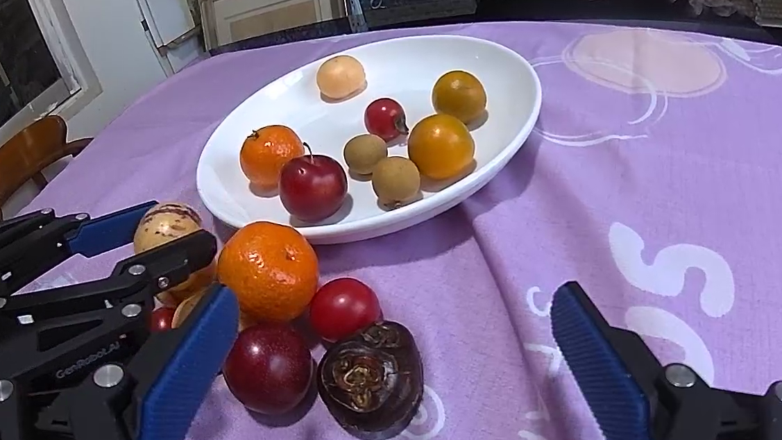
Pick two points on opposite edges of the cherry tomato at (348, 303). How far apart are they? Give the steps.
Physical size ≈ 3.3 cm
Edges: (310, 323), (373, 291)
Size in pixels = √((373 - 310)² + (323 - 291)²) = 71 px
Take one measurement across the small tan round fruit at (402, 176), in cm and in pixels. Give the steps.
Physical size ≈ 2.7 cm
Edges: (374, 191), (418, 169)
Size in pixels = √((418 - 374)² + (191 - 169)²) = 49 px
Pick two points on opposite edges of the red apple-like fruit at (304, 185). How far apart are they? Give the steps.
Physical size ≈ 3.9 cm
Edges: (279, 180), (345, 195)
Size in pixels = √((345 - 279)² + (195 - 180)²) = 68 px
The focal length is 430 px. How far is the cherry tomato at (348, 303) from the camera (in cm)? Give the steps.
Distance = focal length · physical size / size in pixels = 430 · 3.3 / 71 = 20.0 cm
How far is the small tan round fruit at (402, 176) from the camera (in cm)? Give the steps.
Distance = focal length · physical size / size in pixels = 430 · 2.7 / 49 = 23.7 cm
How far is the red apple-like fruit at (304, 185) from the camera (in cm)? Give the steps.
Distance = focal length · physical size / size in pixels = 430 · 3.9 / 68 = 24.7 cm
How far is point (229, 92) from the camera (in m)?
0.522
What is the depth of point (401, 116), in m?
0.297
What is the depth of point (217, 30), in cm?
149.8
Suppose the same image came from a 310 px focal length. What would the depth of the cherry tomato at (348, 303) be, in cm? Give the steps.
Distance = focal length · physical size / size in pixels = 310 · 3.3 / 71 = 14.4 cm
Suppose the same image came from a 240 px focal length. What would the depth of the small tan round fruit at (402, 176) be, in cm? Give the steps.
Distance = focal length · physical size / size in pixels = 240 · 2.7 / 49 = 13.2 cm
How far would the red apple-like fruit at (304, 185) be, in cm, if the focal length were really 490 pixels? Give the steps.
Distance = focal length · physical size / size in pixels = 490 · 3.9 / 68 = 28.1 cm
